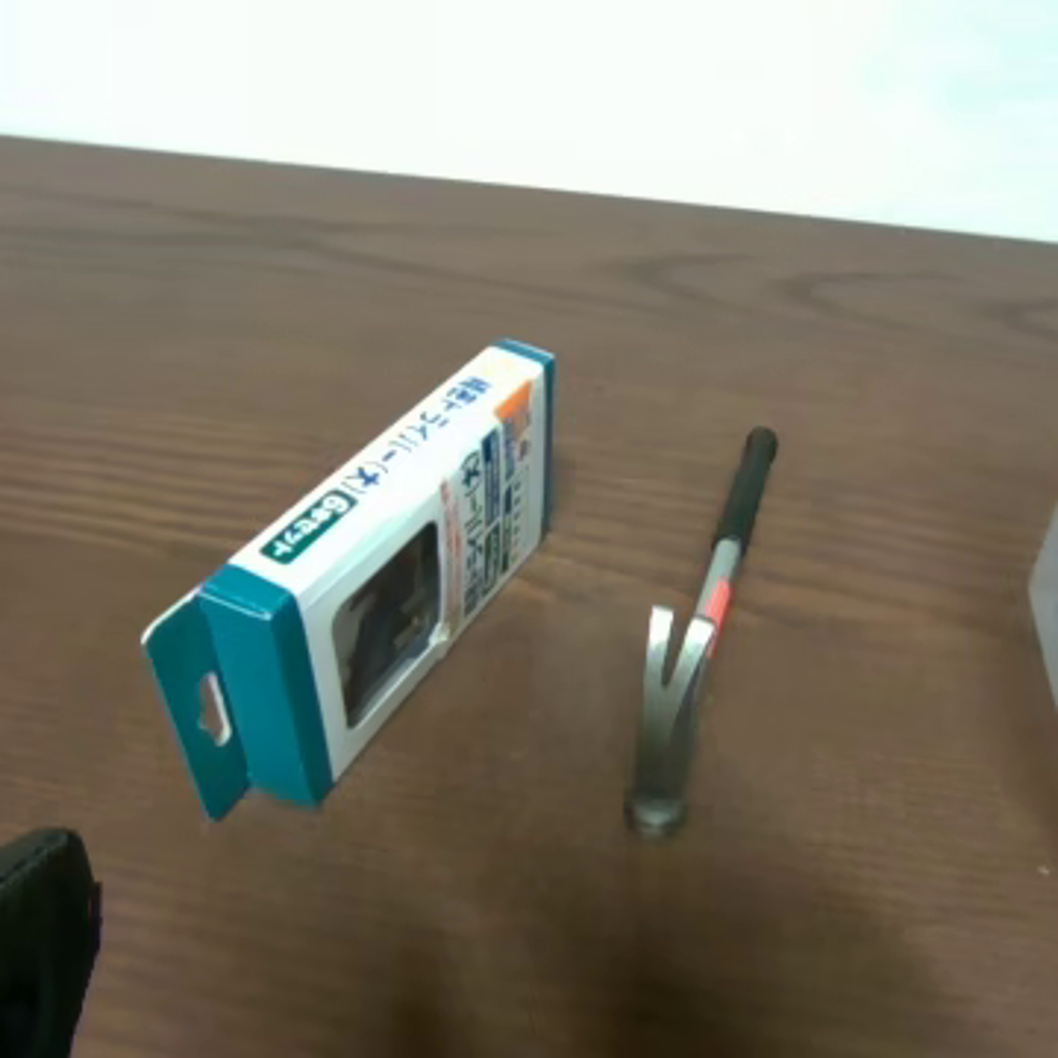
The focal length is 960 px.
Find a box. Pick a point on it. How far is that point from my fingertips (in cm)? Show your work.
Where the fingertips would meet: at (620, 869), depth ≈ 9.5 cm
Box: at (292, 650), depth ≈ 22.4 cm
Forward = object depth − fingertip depth = 22.4 − 9.5 = 12.9 cm
Right of the fingertips ≈ -7.8 cm
Down from the fingertips ≈ -0.6 cm
Straight-line distance = √(forward² + right² + down²) = √(12.9² + (-7.8)² + (-0.6)²) = 15.1 cm
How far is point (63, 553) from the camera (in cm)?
33.1
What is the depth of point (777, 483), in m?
0.389
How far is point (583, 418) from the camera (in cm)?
41.5
